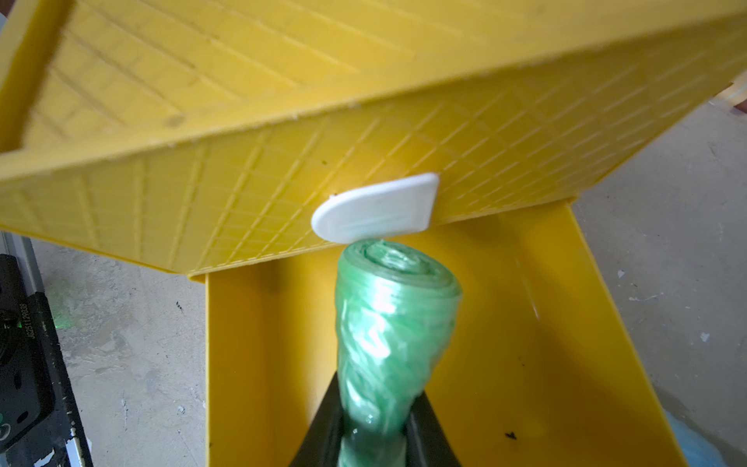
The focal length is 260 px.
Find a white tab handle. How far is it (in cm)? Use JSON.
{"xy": [375, 208], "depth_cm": 7.0}
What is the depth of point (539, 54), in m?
0.046
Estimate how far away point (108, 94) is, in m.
0.060
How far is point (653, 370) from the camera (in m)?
0.217
